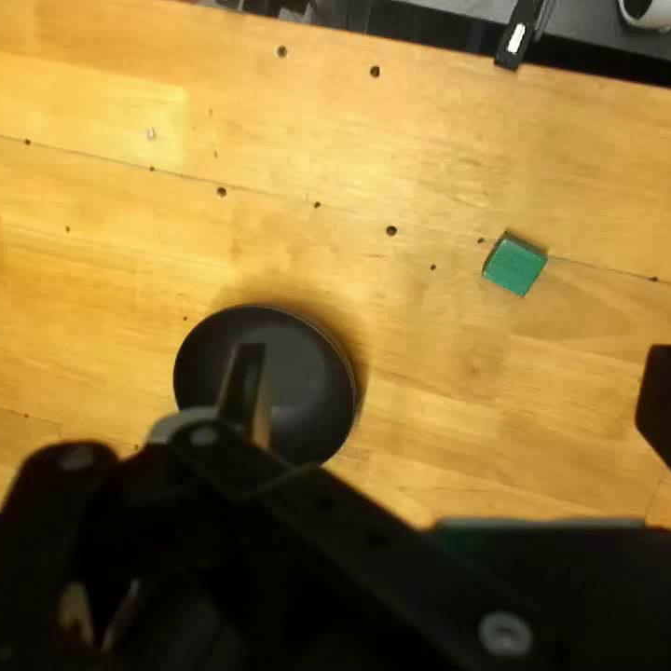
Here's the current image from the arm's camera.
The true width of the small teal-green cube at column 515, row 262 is 4 centimetres.
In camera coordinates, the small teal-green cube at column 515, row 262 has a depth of 56 centimetres.
